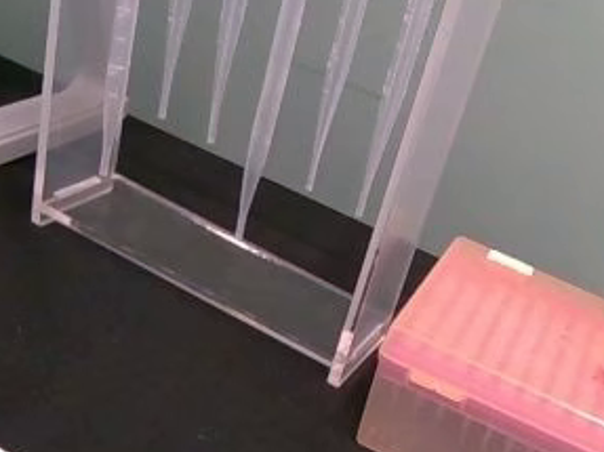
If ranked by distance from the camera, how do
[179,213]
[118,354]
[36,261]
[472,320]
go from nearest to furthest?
[472,320], [118,354], [36,261], [179,213]

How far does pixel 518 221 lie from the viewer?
706 millimetres

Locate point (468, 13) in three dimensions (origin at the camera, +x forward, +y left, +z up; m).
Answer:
(0.260, -0.053, 0.068)

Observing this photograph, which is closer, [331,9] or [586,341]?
[586,341]

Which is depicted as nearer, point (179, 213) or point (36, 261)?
point (36, 261)

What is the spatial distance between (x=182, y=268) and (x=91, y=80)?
84 mm

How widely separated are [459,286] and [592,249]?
42.1cm

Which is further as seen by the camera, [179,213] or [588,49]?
[588,49]

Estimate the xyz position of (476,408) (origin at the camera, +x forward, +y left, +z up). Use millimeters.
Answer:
(271, -58, -61)

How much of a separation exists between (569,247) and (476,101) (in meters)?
0.15

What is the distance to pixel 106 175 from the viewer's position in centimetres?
38.7

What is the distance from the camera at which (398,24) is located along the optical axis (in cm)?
68.7

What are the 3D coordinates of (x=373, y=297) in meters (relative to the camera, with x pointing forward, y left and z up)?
(0.317, -0.028, -0.027)

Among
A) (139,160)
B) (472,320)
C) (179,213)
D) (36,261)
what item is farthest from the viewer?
(139,160)

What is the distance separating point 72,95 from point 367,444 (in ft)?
0.60

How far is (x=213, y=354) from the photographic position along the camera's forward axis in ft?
1.07

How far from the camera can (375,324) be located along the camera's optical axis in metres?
0.33

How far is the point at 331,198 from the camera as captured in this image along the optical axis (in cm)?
78.4

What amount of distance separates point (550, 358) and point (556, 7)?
419 mm

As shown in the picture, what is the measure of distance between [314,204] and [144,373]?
15.9 cm

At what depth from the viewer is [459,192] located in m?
0.72

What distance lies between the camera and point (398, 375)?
279 millimetres

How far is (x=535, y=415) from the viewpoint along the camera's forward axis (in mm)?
264
